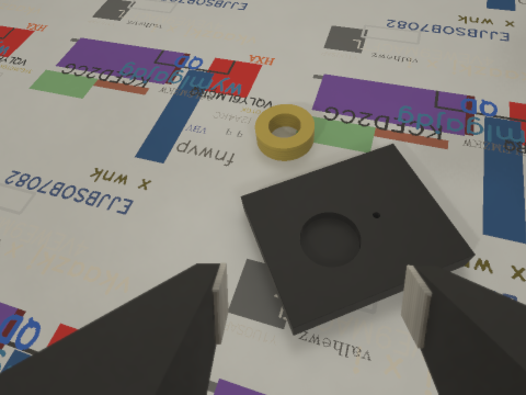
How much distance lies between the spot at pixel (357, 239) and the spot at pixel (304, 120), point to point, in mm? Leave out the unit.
133

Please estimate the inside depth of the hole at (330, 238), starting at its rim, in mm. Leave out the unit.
9

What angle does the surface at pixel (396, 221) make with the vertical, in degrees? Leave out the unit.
90

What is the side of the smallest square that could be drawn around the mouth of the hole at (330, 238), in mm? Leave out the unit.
48

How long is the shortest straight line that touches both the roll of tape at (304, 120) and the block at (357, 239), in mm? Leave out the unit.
34

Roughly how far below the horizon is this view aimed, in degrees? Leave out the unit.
57

